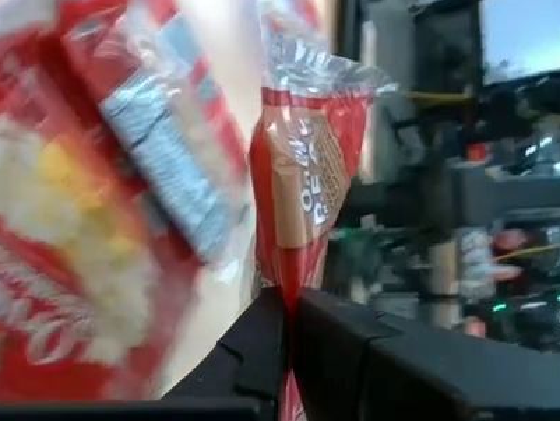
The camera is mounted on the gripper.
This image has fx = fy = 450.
From the camera's point of view, is the spot at 264,179 or the spot at 218,358 farther away? Reply in plain English. -> Of the two, the spot at 218,358 and the spot at 264,179, the farther is the spot at 264,179.
The spot at 321,122 or the spot at 34,20: which one is nearer the camera? Reply in plain English. -> Of the spot at 321,122 and the spot at 34,20, nearest the camera position is the spot at 321,122.
Is the spot at 495,218 nearer to the point the photo was taken from than the spot at 355,34? Return a boolean. -> True
the spot at 24,73 further than 10 centimetres from cam
Return a boolean. -> True
I'd like to know the distance between the spot at 321,122 and the spot at 495,218. (Unit: centimetres) Round it. Reply in plain English. -> The segment joining the spot at 321,122 and the spot at 495,218 has a length of 49 centimetres.
what is distance between the spot at 34,20 and the spot at 218,358
(Unit: centimetres) Round it. Reply in plain English. -> The spot at 34,20 and the spot at 218,358 are 19 centimetres apart.
Measure the spot at 24,73 to the spot at 355,34, straight line. (Unit: centimetres) Round it. Reply in plain English. -> The vector from the spot at 24,73 to the spot at 355,34 has a length of 55 centimetres.
